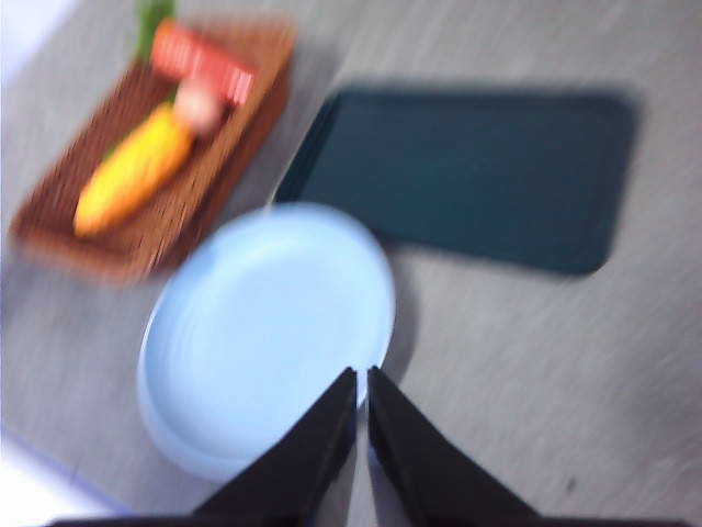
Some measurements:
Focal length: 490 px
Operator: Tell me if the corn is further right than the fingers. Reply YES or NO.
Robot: NO.
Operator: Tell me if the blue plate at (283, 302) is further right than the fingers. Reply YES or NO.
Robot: NO.
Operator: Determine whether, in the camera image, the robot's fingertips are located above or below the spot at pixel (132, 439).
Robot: Above.
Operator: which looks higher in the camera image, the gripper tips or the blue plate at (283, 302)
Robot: The blue plate at (283, 302).
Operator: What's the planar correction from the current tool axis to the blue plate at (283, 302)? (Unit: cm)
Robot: left: 6.0, then down: 9.7
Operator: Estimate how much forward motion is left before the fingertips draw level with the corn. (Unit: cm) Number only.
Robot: 37.3
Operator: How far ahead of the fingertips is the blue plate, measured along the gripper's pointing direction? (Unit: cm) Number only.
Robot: 24.3
